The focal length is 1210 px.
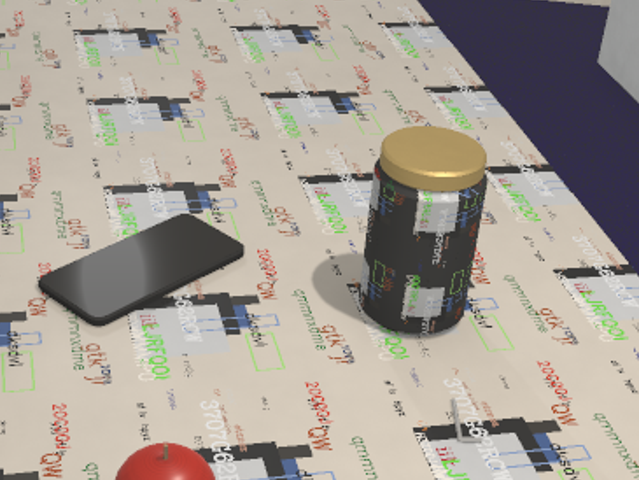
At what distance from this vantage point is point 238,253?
96.3cm

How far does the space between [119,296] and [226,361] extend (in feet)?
0.337

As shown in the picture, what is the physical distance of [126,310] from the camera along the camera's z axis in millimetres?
888

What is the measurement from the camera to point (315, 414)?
0.813 m

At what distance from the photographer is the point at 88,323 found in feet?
2.875

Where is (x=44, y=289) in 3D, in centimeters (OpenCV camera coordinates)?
(-20.6, 3.7, 90.3)

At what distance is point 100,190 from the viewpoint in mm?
1044

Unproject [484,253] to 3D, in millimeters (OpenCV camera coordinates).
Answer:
(136, 11, 1005)

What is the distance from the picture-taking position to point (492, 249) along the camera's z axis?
3.317 feet

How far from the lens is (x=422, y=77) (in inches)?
50.98

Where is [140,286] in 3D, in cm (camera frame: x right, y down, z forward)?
(-13.4, 3.5, 91.0)

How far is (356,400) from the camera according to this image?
0.829m

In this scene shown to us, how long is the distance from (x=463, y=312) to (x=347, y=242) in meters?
0.135

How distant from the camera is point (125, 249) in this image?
95.2 centimetres
